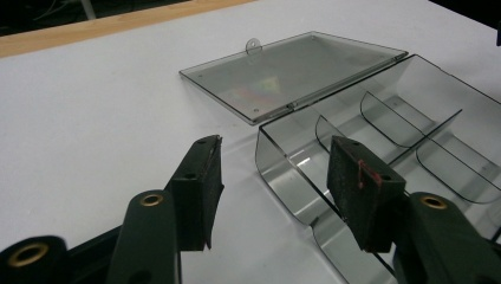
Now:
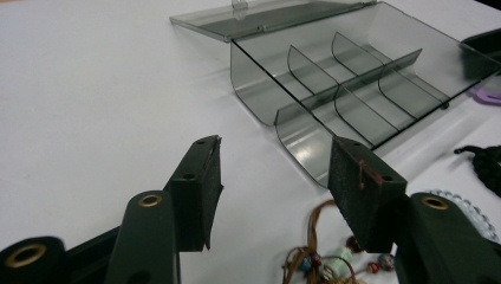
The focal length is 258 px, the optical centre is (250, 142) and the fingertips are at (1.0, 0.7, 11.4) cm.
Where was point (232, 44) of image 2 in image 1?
[259, 132]
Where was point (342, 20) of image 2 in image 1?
[373, 80]
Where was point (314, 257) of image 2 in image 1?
out of view
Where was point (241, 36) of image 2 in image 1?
[270, 120]
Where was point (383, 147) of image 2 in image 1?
out of view
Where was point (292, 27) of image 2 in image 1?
[323, 99]
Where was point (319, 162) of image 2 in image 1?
out of view
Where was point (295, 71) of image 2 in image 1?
[322, 137]
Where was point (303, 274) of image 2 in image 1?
out of view
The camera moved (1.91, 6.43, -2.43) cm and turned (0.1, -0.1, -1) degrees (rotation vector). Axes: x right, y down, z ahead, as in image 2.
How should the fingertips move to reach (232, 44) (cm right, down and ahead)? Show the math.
Same point in image 1: (259, 132)
Lens distortion: small
Without the rotation = (259, 132) rotated by (-0.1, 0.1, 1) degrees = (260, 133)
Shift in y = 133 - 44 = 89 px
Pixels from centre = 133 - 142 = -9 px
Depth = (focal length * move down - pixels from centre * move ahead) / shift = (258 * 6.43 - (-9) * (-2.43)) / 89 = (1658.94 - 21.87) / 89 = 1637.07 / 89 = 18.4 cm
Right of the camera = (x - centre x) * depth / focal length = (232 - 250) * 18.4 / 258 = -1.3 cm
Down from the camera = (y - centre y) * depth / focal length = (44 - 142) * 18.4 / 258 = -7.0 cm
From the fingertips = (right, down, depth) - fingertips = (-1.3, -7.0, 18.4) - (1.0, 0.7, 11.4) = (-2.3, -7.7, 7.0) cm
Between the fingers? no
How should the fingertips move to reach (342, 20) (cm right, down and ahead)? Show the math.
Same point in image 1: (373, 80)
Lens distortion: small
Without the rotation = (373, 80) rotated by (-0.1, 0.1, 1) degrees = (375, 83)
Shift in y = 83 - 20 = 63 px
Pixels from centre = 83 - 142 = -59 px
Depth = (focal length * move down - pixels from centre * move ahead) / shift = (258 * 6.43 - (-59) * (-2.43)) / 63 = (1658.94 - 143.37) / 63 = 1515.57 / 63 = 24.1 cm
Right of the camera = (x - centre x) * depth / focal length = (342 - 250) * 24.1 / 258 = 8.6 cm
Down from the camera = (y - centre y) * depth / focal length = (20 - 142) * 24.1 / 258 = -11.4 cm
From the fingertips = (right, down, depth) - fingertips = (8.6, -11.4, 24.1) - (1.0, 0.7, 11.4) = (7.6, -12.1, 12.7) cm
Between the fingers? no
